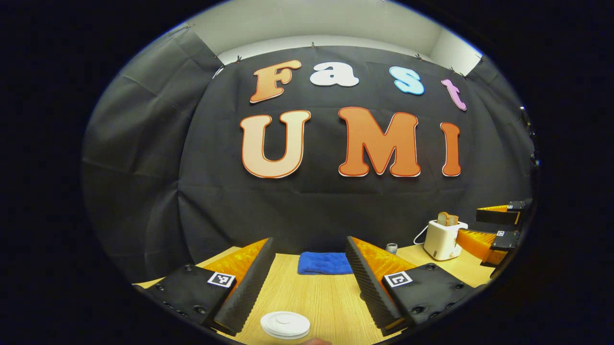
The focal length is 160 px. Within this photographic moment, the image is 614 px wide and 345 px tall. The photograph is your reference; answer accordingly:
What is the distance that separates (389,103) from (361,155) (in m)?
0.320

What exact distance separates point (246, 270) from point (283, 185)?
0.536 metres

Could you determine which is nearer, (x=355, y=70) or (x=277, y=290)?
(x=277, y=290)

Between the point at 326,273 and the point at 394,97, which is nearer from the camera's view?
the point at 326,273

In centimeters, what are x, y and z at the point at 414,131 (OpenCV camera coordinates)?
(43.1, -20.6, 48.9)

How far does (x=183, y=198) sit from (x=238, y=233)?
1.095ft

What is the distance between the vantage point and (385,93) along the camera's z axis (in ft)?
1.808

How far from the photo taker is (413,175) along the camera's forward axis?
495mm

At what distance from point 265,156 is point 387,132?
51.6cm

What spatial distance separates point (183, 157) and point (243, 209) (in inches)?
16.73

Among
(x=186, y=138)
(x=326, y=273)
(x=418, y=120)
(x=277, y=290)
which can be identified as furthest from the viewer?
(x=186, y=138)

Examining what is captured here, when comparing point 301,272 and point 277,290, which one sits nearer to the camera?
point 277,290

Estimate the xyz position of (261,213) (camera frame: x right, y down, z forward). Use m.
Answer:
(-0.199, 0.182, 0.614)

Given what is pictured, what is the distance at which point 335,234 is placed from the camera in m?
0.583

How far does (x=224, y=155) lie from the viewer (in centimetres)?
61.1

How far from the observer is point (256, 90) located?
0.626 m

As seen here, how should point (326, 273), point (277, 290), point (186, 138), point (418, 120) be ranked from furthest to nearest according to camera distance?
point (186, 138), point (418, 120), point (326, 273), point (277, 290)

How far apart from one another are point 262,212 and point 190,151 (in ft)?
1.605

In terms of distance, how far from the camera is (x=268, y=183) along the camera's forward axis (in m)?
0.613

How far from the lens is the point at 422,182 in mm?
489

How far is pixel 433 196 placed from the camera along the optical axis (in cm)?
48.3

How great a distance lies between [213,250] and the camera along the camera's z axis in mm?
577

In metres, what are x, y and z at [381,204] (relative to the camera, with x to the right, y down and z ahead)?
(0.290, 0.130, 0.546)
